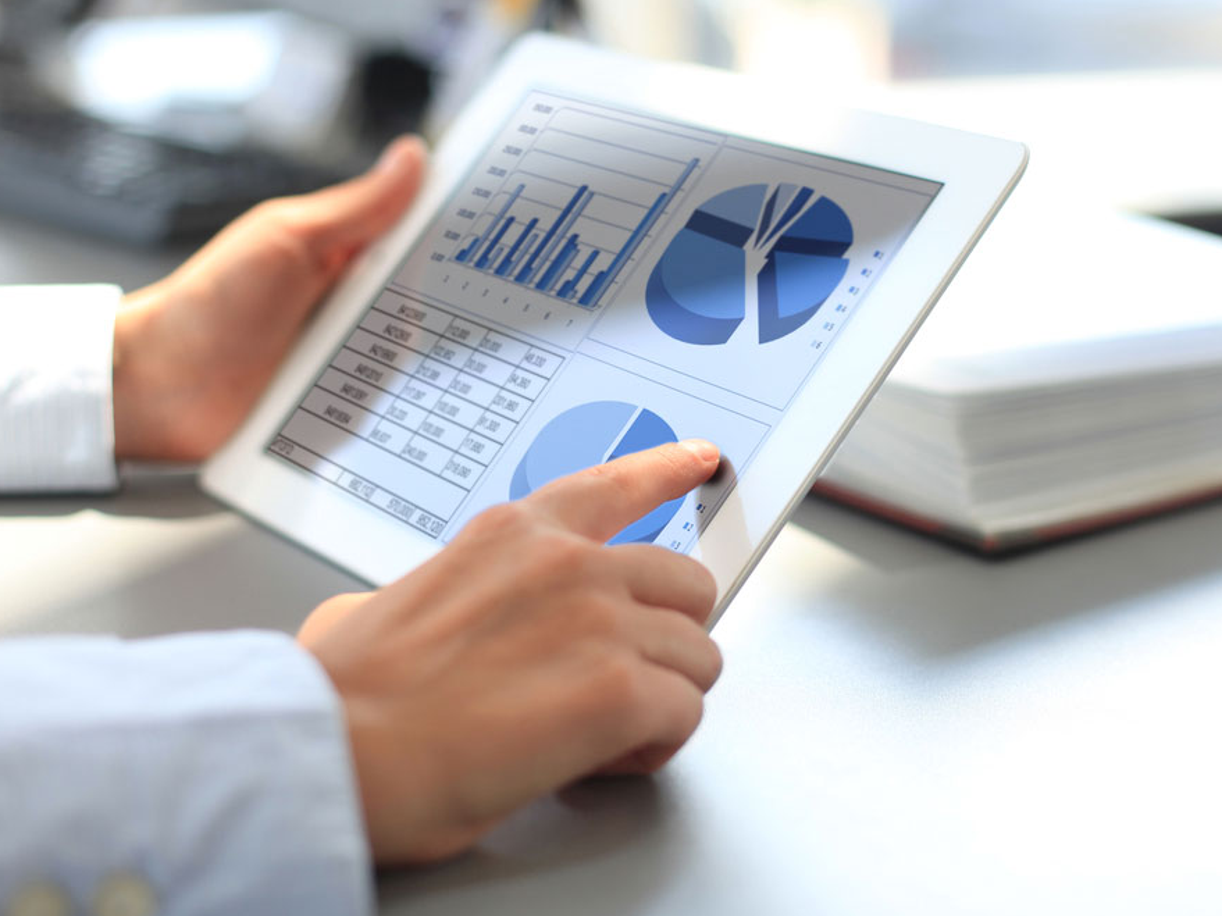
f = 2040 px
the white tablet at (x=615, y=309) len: 255 mm
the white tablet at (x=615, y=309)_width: 169 mm
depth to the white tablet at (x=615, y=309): 592 mm
